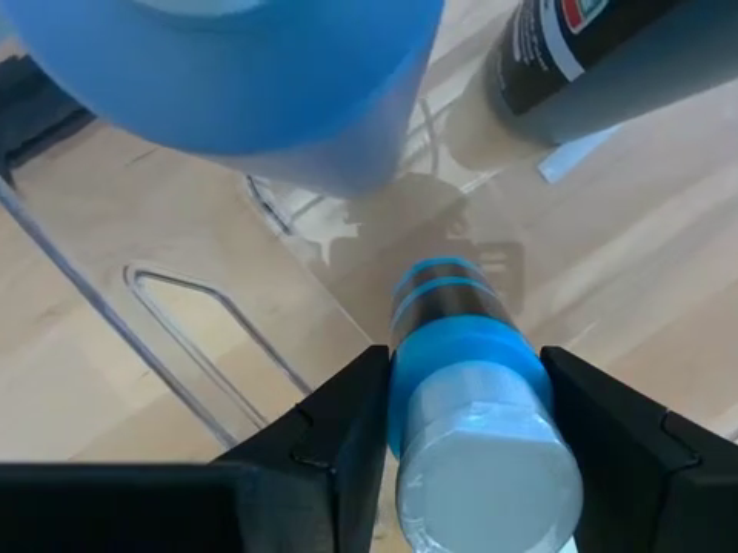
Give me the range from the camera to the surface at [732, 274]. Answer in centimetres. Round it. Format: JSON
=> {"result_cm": 19}
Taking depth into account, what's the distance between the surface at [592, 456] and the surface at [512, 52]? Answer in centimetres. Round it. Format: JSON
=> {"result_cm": 12}
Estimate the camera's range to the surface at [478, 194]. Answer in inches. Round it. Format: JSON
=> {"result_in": 8}
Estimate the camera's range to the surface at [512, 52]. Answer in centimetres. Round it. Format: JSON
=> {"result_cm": 14}
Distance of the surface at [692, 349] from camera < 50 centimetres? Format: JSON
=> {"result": true}
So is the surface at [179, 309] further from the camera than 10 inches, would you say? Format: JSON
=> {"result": false}
